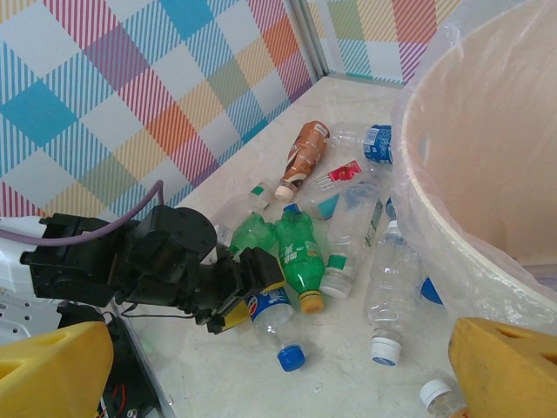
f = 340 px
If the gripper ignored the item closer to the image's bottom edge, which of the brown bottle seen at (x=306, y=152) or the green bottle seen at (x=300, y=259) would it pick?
The brown bottle
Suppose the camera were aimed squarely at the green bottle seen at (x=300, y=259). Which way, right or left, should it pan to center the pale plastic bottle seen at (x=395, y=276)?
Right
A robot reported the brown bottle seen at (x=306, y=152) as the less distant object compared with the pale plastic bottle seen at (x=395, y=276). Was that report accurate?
No
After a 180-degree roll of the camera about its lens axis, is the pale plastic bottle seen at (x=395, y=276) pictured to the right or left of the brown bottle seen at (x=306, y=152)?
Left
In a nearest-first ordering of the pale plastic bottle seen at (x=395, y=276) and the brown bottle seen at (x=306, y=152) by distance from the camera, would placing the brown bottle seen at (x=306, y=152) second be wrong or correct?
Correct
